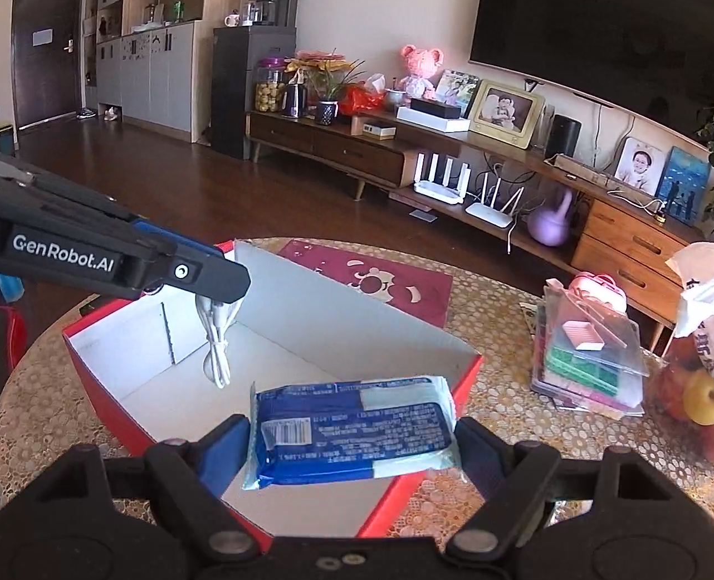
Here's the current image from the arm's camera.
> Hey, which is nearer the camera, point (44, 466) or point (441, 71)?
point (44, 466)
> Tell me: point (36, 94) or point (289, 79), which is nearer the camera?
point (289, 79)
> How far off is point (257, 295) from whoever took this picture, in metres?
0.44 m
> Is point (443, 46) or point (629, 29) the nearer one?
point (629, 29)
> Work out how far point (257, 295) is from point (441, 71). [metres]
1.89 m
